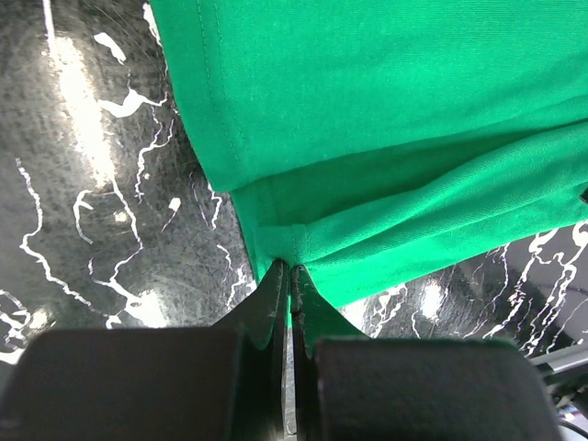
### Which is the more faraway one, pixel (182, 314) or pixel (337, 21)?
pixel (182, 314)

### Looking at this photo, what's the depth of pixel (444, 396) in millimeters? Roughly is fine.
31

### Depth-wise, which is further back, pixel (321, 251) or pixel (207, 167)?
pixel (321, 251)

